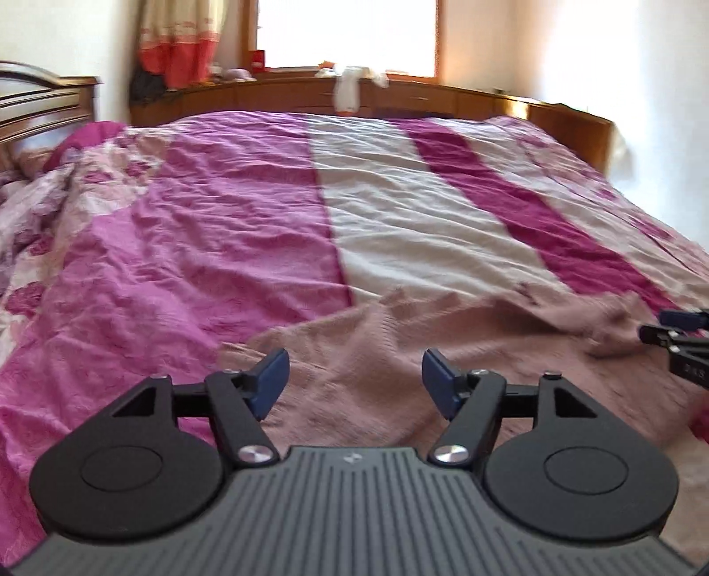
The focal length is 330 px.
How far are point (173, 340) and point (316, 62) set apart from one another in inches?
102.64

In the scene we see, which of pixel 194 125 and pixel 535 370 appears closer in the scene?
pixel 535 370

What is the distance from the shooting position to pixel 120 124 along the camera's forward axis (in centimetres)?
95.3

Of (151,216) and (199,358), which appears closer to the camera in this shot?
(199,358)

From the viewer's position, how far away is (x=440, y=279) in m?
0.375

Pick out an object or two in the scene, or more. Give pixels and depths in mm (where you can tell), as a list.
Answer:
- low wooden cabinet [399,98]: 1980 mm
- dusty-pink knitted sweater [390,350]

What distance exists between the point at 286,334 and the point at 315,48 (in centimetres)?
263.3

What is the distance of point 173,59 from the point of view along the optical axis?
159.5 cm

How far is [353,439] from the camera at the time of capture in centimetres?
19.1

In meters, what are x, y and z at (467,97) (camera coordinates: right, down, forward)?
(0.801, -1.286, 2.008)

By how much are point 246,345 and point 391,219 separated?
0.325 m

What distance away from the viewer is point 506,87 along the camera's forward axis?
2332mm

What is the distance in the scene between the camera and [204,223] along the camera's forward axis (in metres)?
0.486

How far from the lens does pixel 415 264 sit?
40.7 cm

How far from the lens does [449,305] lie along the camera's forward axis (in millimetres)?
306

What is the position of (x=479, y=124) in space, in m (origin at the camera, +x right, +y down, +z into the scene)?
(0.465, -0.579, 1.085)

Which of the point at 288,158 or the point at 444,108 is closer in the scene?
the point at 288,158

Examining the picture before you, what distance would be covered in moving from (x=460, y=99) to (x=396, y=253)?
213.7 cm
